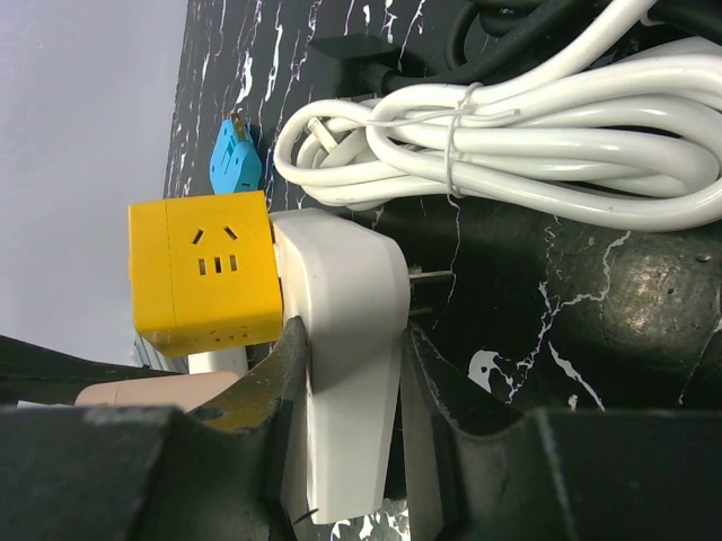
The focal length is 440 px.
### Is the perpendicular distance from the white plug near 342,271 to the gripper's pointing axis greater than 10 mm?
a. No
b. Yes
b. Yes

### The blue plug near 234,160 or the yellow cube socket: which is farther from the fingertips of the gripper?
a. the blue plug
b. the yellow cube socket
a. the blue plug

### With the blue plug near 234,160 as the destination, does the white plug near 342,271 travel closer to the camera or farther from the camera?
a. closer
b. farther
b. farther

